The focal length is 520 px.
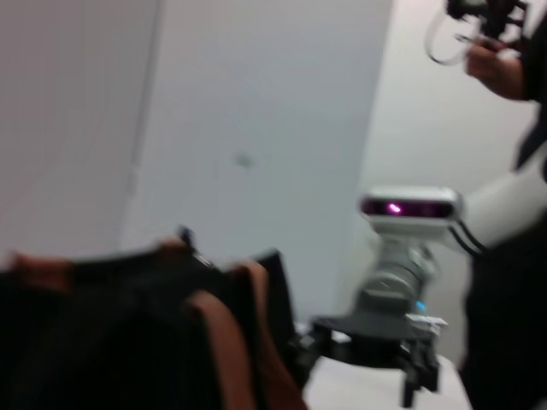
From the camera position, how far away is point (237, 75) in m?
0.871

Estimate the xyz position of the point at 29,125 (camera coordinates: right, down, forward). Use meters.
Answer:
(-0.297, -0.103, 0.655)

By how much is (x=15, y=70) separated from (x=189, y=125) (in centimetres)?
32.1

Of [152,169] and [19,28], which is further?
[152,169]

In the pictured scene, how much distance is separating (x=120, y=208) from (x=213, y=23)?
14.02 inches

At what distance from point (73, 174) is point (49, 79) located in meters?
0.152

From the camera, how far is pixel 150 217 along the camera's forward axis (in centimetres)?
91.1

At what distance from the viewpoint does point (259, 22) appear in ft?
2.816

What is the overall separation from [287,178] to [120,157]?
11.38 inches

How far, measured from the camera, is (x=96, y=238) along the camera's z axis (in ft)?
2.873

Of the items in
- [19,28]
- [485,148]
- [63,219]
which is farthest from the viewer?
[485,148]

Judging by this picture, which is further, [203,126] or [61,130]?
[203,126]

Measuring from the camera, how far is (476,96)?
1.929m

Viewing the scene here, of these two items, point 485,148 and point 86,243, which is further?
point 485,148

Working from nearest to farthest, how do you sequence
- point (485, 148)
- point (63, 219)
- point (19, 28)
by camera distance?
point (19, 28), point (63, 219), point (485, 148)

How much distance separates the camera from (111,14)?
0.784 meters

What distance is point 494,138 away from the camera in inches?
76.36

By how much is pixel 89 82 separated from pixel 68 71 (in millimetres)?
53

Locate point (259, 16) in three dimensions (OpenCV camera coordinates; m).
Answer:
(-0.014, -0.313, 0.858)

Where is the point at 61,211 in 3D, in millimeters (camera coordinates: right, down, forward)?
(-299, 6, 763)

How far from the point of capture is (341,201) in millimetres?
879

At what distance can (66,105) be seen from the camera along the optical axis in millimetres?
721

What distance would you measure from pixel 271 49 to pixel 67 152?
0.362 m
